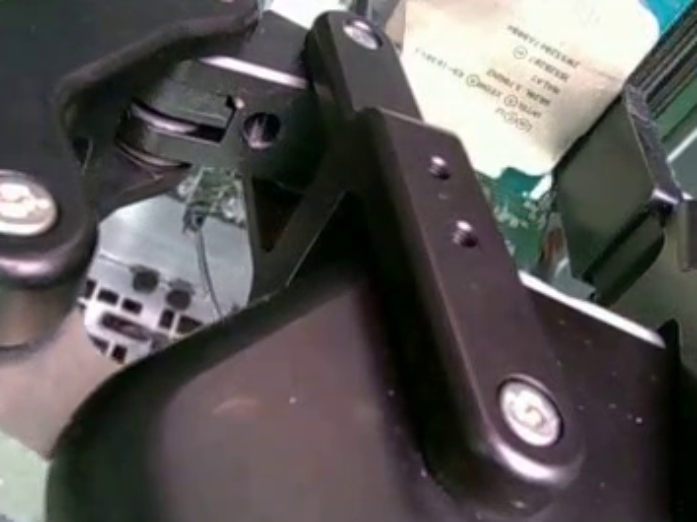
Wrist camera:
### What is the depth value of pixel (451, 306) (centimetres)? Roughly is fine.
About 6 cm from the camera.

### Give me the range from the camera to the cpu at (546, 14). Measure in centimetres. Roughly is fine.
It's roughly 12 cm from the lens.

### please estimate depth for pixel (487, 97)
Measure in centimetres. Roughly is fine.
Roughly 13 cm from the viewpoint.

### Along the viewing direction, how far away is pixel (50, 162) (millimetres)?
It's 66 mm away.

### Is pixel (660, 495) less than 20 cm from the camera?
Yes

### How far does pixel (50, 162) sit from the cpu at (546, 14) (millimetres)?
86 mm or so.

